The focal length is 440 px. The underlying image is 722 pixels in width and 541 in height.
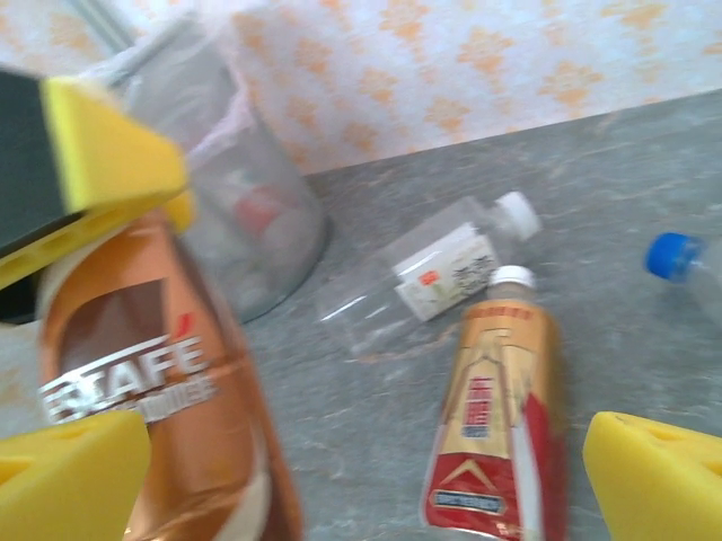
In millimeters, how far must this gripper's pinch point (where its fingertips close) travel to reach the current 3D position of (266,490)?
49

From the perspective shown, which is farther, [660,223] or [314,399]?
[314,399]

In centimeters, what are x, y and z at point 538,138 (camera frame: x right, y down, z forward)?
(19.0, -14.1, 48.1)

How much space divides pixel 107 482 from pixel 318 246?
46.7 cm

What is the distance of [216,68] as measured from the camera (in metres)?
0.41

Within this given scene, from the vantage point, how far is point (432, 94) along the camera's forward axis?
1.739 ft

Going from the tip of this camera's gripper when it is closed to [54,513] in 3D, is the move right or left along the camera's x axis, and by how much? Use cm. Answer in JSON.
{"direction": "left", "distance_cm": 4.8}

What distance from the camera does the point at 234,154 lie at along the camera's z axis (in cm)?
42.9

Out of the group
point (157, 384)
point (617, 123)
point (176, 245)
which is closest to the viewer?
point (157, 384)

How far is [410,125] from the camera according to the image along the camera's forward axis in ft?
1.91

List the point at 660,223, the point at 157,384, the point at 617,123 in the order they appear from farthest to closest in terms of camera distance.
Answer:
the point at 617,123 → the point at 660,223 → the point at 157,384

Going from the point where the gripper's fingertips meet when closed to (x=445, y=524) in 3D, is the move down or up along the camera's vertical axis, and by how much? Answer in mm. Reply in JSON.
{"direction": "down", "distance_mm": 94}

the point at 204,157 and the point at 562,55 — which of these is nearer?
the point at 204,157

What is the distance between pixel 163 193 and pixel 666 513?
0.440 feet

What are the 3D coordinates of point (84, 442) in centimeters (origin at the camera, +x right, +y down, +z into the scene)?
(-4.8, 3.0, 7.5)

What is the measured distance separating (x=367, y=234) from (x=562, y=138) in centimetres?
23.7

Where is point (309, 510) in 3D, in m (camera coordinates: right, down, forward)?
(-0.042, 0.183, 0.330)

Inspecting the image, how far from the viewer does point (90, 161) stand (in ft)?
0.35

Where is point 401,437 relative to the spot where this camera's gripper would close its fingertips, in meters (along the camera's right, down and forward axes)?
(0.026, 0.094, 0.237)

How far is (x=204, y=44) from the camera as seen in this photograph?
38.7 centimetres

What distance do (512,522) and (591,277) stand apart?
0.20 meters

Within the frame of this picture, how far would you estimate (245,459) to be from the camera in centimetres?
12.1

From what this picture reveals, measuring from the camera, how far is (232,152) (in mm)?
429

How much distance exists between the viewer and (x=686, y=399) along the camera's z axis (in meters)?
0.25

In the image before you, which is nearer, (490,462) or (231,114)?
(490,462)

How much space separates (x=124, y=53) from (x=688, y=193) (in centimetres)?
46.1

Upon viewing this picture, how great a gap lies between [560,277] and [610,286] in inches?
1.50
